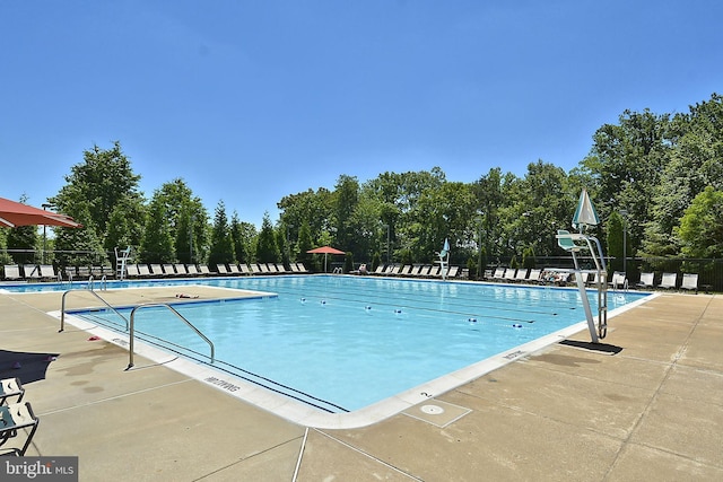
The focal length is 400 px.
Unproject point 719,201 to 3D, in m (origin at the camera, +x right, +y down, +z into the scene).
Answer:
(13.97, -1.54, 15.51)

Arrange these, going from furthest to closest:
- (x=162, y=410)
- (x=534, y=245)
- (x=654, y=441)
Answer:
1. (x=534, y=245)
2. (x=162, y=410)
3. (x=654, y=441)

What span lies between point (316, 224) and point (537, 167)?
18.9 m

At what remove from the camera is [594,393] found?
3.81 m

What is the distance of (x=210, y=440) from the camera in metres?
2.73

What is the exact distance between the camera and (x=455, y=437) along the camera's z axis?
9.21 ft

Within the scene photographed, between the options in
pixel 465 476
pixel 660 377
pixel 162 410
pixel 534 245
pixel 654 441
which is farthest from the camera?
pixel 534 245

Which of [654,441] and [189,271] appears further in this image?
[189,271]

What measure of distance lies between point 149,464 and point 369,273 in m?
23.4

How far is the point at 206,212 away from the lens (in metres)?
32.8

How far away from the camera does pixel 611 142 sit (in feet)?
85.6

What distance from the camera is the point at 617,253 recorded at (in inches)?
712

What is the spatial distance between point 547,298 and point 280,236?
58.7ft

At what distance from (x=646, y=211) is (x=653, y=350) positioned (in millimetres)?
21128

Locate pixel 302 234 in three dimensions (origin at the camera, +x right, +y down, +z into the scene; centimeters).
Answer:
(-422, -48, 2822)

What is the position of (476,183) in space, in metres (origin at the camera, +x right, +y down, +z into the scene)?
(9.20, -4.62, 31.83)

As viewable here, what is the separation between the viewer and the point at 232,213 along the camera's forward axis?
25484 millimetres

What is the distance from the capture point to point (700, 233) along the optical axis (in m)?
15.5

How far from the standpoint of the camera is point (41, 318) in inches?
312

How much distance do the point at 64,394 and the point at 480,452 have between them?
146 inches

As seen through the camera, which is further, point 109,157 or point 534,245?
point 109,157

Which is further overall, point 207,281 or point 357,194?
point 357,194

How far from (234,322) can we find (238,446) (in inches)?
295
